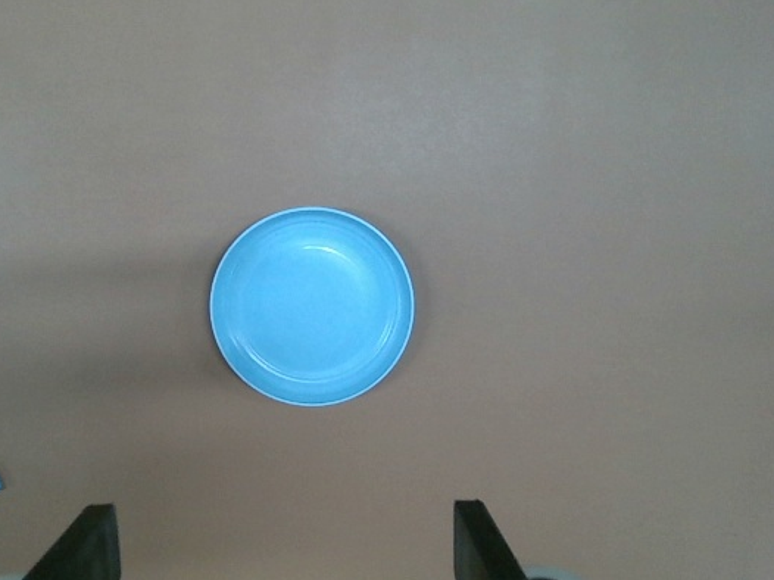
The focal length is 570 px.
With depth held fixed, what translation aligns the gripper with the blue plate seen at (314, 289)? A rough figure will do. Say it as you would aloud.
right: three millimetres, up: twenty-six millimetres
